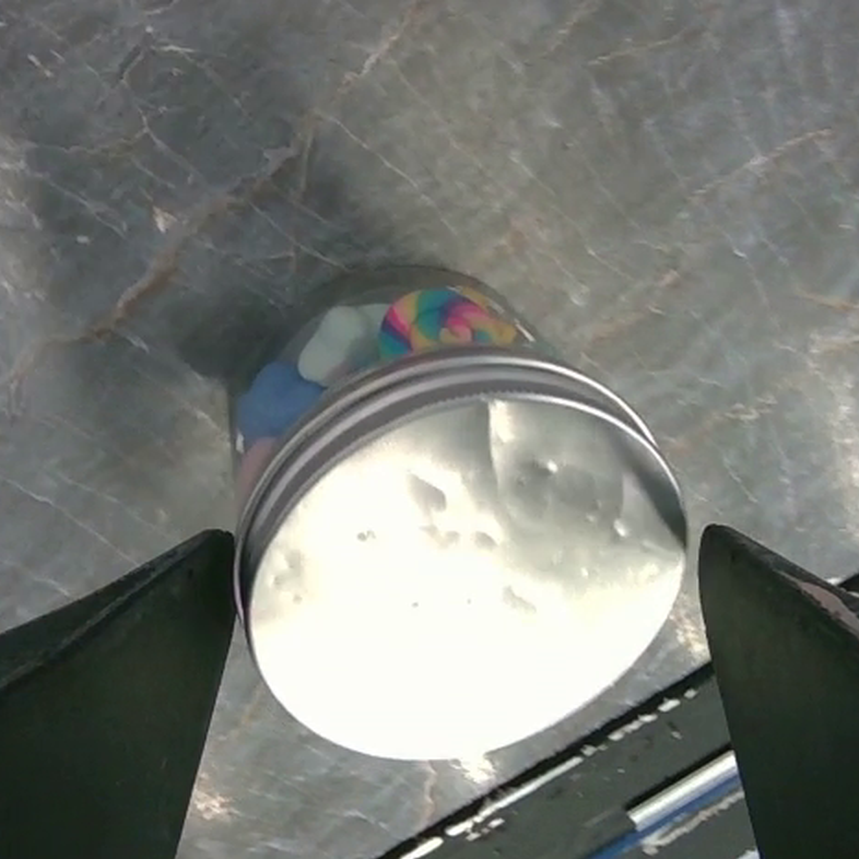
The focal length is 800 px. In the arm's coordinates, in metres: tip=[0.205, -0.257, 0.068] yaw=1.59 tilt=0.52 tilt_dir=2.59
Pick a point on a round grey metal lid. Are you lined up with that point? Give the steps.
Round grey metal lid: at (470, 570)
Where the gripper would land: (464, 544)
Offset right in the picture ≈ -0.002 m
Offset up in the picture ≈ 0.001 m
Picture right, in the arm's axes = (cos(yaw), sin(yaw)) = (cos(1.59), sin(1.59)) = (-0.019, 1.000)
Picture up, in the arm's axes = (-sin(yaw), cos(yaw)) = (-1.000, -0.019)
Move = offset right × picture right + offset up × picture up = -0.002 × (-0.019, 1.000) + 0.001 × (-1.000, -0.019) = (-0.001, -0.002) m
New position = tip + move = (0.205, -0.257) + (-0.001, -0.002) = (0.204, -0.259) m
Length of the move = √((-0.001)² + (-0.002)²) = 0.002 m
Lined up (within 0.02 m)? 0.002 < 0.02, so yes
